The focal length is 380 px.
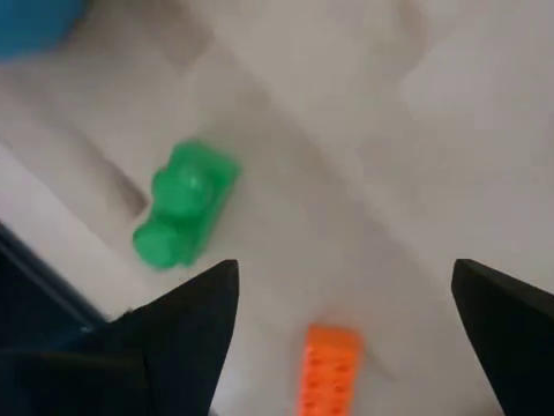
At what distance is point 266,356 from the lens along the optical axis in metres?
0.26

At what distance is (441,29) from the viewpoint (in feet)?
0.53

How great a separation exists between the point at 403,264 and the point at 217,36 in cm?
15.6

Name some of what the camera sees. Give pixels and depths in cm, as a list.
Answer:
- orange block (327, 369): 22.9 cm
- green block (185, 202): 19.1 cm

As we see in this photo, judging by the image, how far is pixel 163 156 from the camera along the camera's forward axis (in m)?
0.22

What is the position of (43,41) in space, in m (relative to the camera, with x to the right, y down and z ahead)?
(-0.110, -0.079, 0.186)

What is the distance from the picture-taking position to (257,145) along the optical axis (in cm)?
20.3

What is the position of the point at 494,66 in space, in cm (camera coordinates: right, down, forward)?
(10.0, -6.5, 16.2)

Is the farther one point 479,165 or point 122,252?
point 122,252

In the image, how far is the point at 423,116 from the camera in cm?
17.7

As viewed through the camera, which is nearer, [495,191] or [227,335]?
[227,335]

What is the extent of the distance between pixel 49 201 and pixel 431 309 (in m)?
0.25

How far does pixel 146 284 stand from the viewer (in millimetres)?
257

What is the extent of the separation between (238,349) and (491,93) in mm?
218

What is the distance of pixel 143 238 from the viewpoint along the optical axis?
0.20 m

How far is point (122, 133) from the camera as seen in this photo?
0.22 metres

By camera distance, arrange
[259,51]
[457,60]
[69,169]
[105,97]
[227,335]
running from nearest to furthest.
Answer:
[227,335] → [457,60] → [259,51] → [105,97] → [69,169]

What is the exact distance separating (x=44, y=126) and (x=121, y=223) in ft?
0.23
